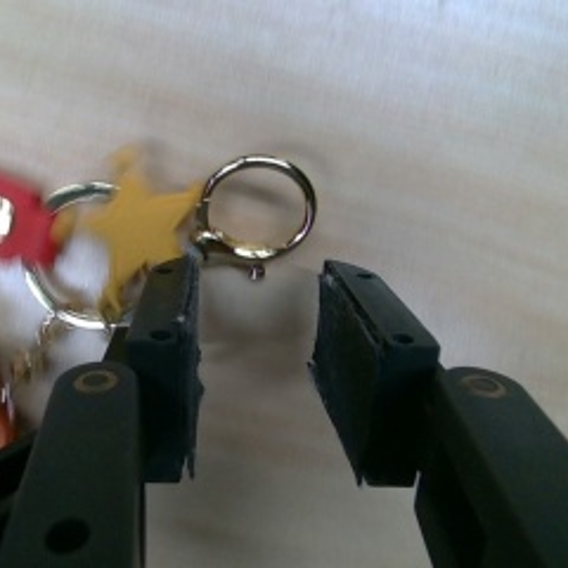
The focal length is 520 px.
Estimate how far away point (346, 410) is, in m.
0.084
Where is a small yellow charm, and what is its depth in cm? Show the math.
Location: (136, 226)
Endpoints: (88, 214), (168, 259)
Size in pixels = √((168 - 88)² + (259 - 214)²) = 92 px
Actual size ≈ 1.9 cm
Distance from the camera = focal length × actual size / size in pixels = 520 × 1.9 / 92 = 10.7 cm
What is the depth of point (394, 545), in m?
0.133
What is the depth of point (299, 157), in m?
0.108
